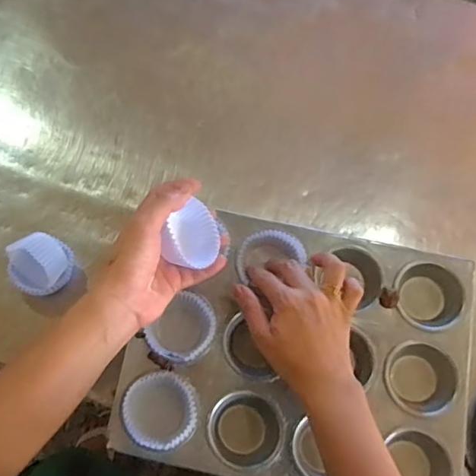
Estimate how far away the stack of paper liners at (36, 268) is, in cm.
53.2
